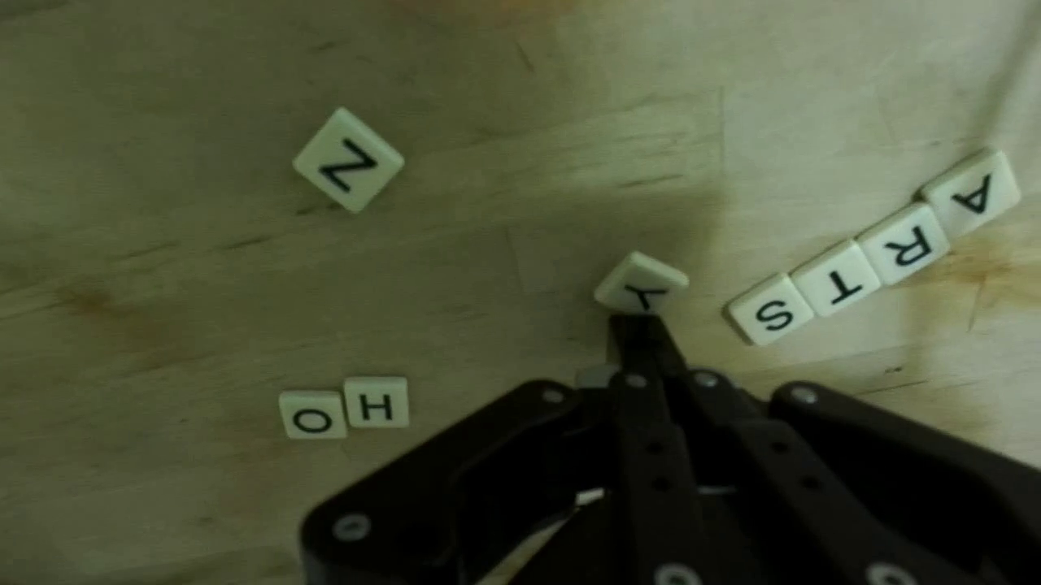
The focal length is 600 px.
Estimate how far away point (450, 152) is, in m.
0.14
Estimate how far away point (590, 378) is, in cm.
14.5
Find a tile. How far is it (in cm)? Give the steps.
Location: (348, 161)
Opposite edges: (324, 191), (374, 132)
Size in pixels = sqrt((374 - 324)^2 + (191 - 132)^2) = 77 px
Real size: about 1.9 cm
Distance = focal length * real size / size in pixels = 600 * 1.9 / 77 = 14.8 cm
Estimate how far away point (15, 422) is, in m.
0.19
